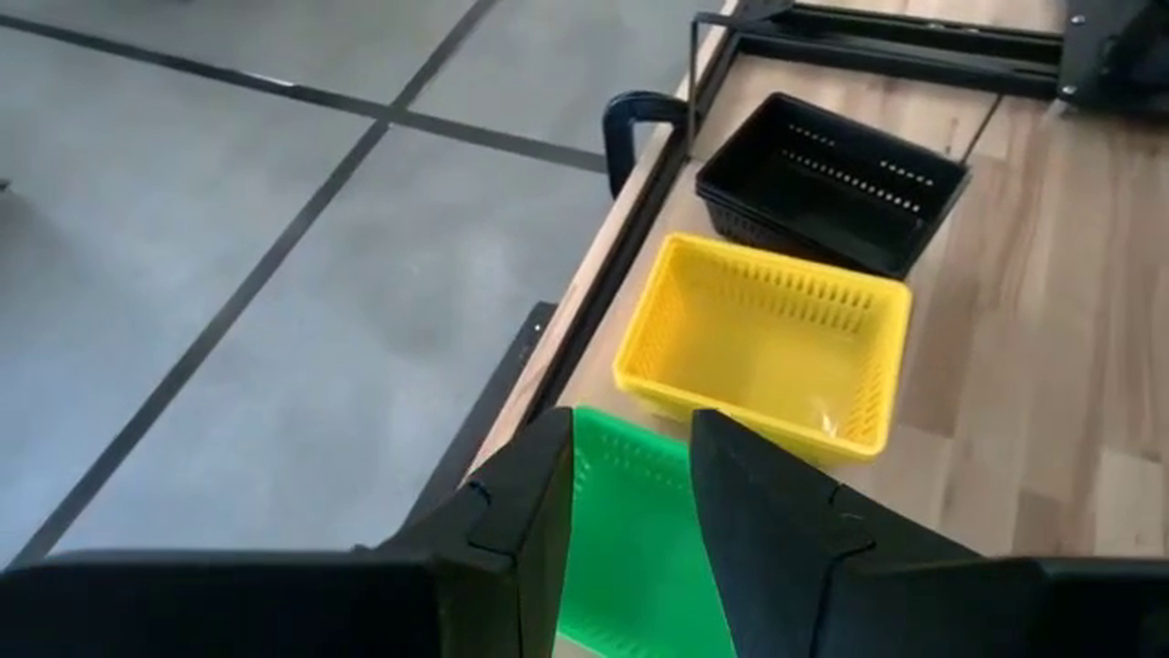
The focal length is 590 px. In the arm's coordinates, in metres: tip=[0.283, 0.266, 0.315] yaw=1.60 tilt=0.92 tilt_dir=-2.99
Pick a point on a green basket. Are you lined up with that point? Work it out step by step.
Green basket: at (640, 604)
Going straight down, the gripper lands at: (685, 619)
Error right in the picture ≈ -0.026 m
Error up in the picture ≈ 0.009 m
Picture right, in the arm's axes = (cos(yaw), sin(yaw)) = (cos(1.60), sin(1.60)) = (-0.029, 1.000)
Picture up, in the arm's axes = (-sin(yaw), cos(yaw)) = (-1.000, -0.029)
Move = error right · picture right + error up · picture up = -0.026 · (-0.029, 1.000) + 0.009 · (-1.000, -0.029) = (-0.008, -0.026) m
Goal = tip + move = (0.283, 0.266) + (-0.008, -0.026) = (0.275, 0.240) m
Distance to move = √((-0.008)² + (-0.026)²) = 0.027 m
Lined up (within 0.02 m)? 0.027 ≥ 0.02, so no
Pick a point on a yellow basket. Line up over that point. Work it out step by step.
Yellow basket: at (764, 340)
Going straight down, the gripper lands at: (685, 619)
Error right in the picture ≈ 0.072 m
Error up in the picture ≈ 0.178 m
Picture right, in the arm's axes = (cos(yaw), sin(yaw)) = (cos(1.60), sin(1.60)) = (-0.029, 1.000)
Picture up, in the arm's axes = (-sin(yaw), cos(yaw)) = (-1.000, -0.029)
Move = error right · picture right + error up · picture up = 0.072 · (-0.029, 1.000) + 0.178 · (-1.000, -0.029) = (-0.180, 0.067) m
Goal = tip + move = (0.283, 0.266) + (-0.180, 0.067) = (0.103, 0.333) m
Distance to move = √((-0.180)² + 0.067²) = 0.192 m
Already lined up (within 0.02 m)? 0.192 ≥ 0.02, so no
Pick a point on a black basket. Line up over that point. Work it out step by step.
Black basket: at (822, 191)
Going straight down, the gripper lands at: (685, 619)
Error right in the picture ≈ 0.139 m
Error up in the picture ≈ 0.310 m
Picture right, in the arm's axes = (cos(yaw), sin(yaw)) = (cos(1.60), sin(1.60)) = (-0.029, 1.000)
Picture up, in the arm's axes = (-sin(yaw), cos(yaw)) = (-1.000, -0.029)
Move = error right · picture right + error up · picture up = 0.139 · (-0.029, 1.000) + 0.310 · (-1.000, -0.029) = (-0.314, 0.130) m
Goal = tip + move = (0.283, 0.266) + (-0.314, 0.130) = (-0.031, 0.396) m
Distance to move = √((-0.314)² + 0.130²) = 0.340 m
Already lined up (within 0.02 m)? 0.340 ≥ 0.02, so no
